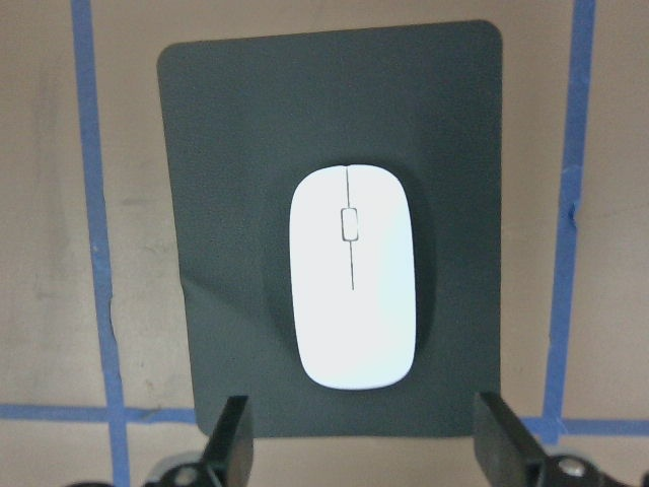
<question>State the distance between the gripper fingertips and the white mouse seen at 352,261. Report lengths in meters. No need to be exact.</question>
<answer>0.08 m.</answer>
